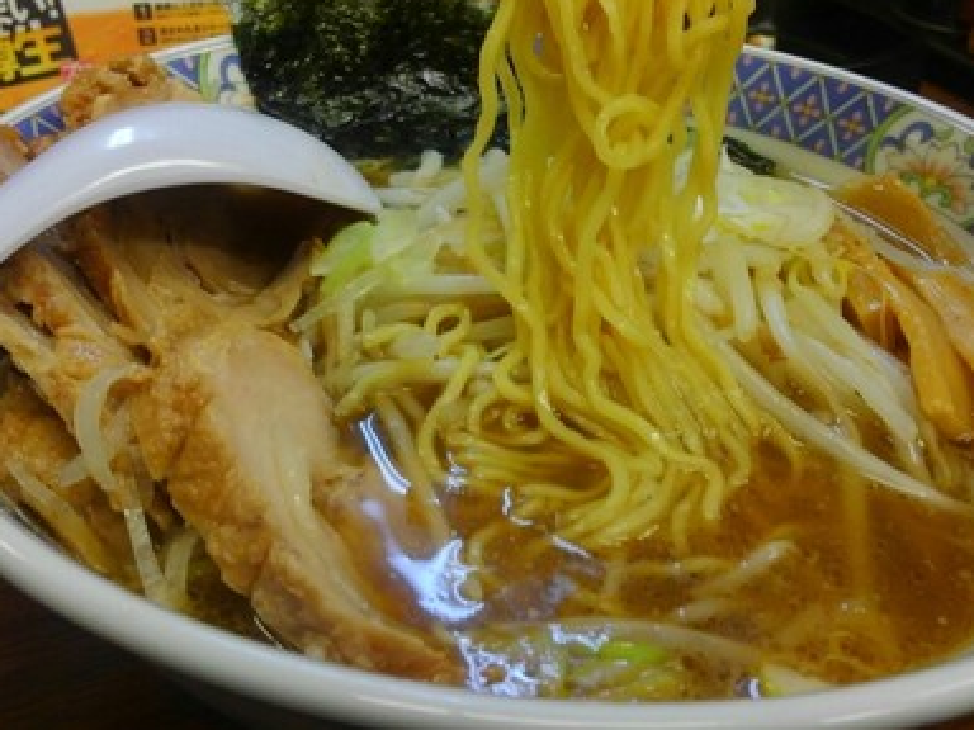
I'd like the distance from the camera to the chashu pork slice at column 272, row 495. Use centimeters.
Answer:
22.8 cm
